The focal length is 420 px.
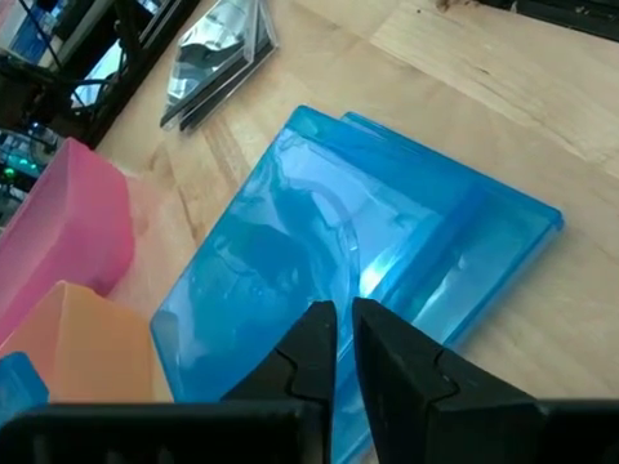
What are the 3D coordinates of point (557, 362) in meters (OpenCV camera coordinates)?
(0.081, 0.043, 0.136)

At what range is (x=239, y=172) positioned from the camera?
317mm

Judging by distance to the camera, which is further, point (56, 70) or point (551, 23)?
point (56, 70)

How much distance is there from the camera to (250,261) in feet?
0.735

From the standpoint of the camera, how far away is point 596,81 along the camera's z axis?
0.546 ft

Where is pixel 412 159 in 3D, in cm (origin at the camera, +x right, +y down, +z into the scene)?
(4.6, -3.3, 19.0)

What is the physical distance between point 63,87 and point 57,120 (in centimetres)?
5.1

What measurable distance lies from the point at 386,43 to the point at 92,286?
1.025ft

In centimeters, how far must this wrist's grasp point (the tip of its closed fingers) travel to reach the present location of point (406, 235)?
7.1

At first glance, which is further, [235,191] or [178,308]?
[235,191]

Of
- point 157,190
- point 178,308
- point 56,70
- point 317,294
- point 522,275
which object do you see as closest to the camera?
point 522,275

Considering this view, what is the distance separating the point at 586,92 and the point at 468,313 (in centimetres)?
10.1

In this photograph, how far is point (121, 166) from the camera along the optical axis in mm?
505

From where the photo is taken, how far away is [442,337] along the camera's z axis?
156 mm

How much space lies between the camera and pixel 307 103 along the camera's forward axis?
29.2 cm

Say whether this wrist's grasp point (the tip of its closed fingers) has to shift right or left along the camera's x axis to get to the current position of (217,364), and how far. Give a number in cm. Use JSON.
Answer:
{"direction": "left", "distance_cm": 5.4}

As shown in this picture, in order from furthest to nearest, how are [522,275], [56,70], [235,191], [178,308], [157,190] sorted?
1. [56,70]
2. [157,190]
3. [235,191]
4. [178,308]
5. [522,275]

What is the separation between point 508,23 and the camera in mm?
207

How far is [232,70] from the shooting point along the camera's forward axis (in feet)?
1.192

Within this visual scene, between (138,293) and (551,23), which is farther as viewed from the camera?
(138,293)

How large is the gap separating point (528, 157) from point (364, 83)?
12.2 centimetres

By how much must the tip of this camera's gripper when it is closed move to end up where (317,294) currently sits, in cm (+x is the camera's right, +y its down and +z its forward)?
(-0.4, 0.8, 7.8)

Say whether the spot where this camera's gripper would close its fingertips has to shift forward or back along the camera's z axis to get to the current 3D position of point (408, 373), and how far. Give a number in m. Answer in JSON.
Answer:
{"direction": "back", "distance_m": 0.043}

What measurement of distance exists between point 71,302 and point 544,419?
0.989 ft

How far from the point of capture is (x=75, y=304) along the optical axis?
277 mm

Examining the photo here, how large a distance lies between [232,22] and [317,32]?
12.4cm

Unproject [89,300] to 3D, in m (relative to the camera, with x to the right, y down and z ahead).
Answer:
(-0.155, 0.049, 0.289)
